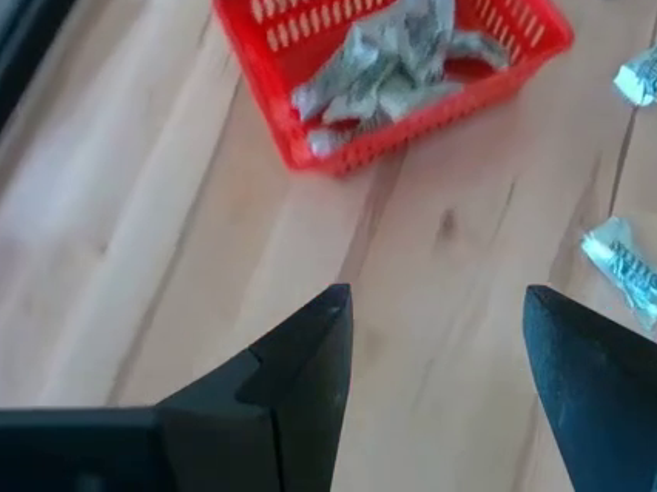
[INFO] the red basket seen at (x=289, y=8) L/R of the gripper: Left
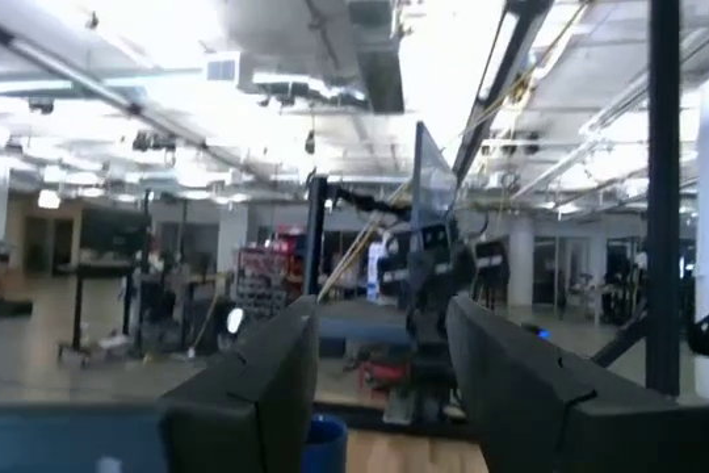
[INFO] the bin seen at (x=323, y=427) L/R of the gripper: Left
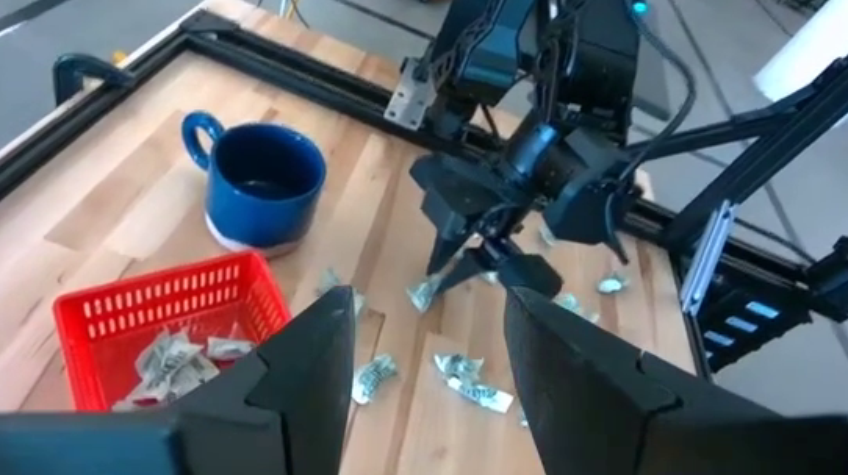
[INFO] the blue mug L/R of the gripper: Left
